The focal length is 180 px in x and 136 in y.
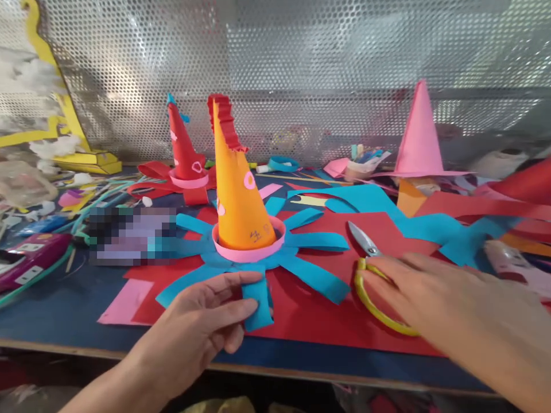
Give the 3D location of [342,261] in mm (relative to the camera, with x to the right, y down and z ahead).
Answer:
(100, 110, 296)

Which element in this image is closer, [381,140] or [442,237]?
[442,237]

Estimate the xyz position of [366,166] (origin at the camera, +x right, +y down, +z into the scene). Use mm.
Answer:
(222, -133, 492)

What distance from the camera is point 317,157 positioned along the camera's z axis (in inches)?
25.74

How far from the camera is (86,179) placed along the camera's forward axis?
0.432 m

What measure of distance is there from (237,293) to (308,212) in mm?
221

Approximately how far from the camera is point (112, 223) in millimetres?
321

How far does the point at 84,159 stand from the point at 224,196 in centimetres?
57.7

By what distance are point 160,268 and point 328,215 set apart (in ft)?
1.071

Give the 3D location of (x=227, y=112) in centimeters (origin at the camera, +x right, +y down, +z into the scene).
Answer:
(-4.2, -10.7, 15.0)

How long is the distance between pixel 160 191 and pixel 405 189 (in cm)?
57.3

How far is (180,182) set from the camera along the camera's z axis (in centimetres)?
45.2

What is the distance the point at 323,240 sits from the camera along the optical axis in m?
0.308

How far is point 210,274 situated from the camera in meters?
0.227

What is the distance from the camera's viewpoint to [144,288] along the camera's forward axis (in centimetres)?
21.4

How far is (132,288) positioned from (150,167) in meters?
0.400

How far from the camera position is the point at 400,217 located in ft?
1.272

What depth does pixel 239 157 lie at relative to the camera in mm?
180

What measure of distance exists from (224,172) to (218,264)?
0.560 feet
